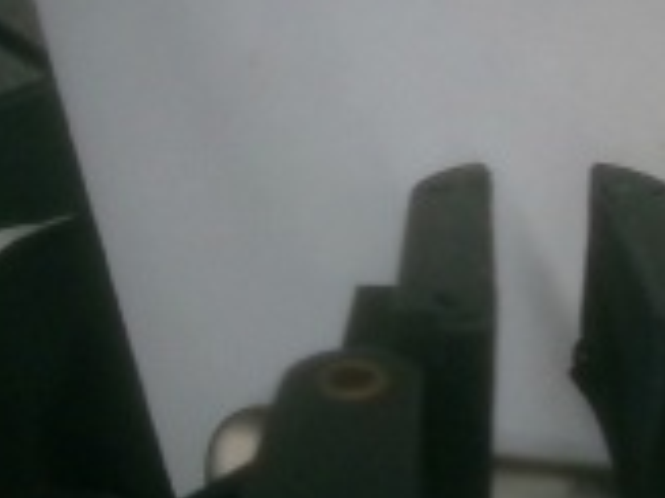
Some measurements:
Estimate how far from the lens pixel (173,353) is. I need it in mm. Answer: approx. 145 mm
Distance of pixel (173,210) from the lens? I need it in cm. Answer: approx. 15.2 cm
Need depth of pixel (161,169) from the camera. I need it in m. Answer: approx. 0.155 m
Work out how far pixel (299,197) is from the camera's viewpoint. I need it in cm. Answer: approx. 14.6 cm
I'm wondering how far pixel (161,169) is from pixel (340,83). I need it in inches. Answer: approx. 1.3 in
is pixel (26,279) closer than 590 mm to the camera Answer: yes
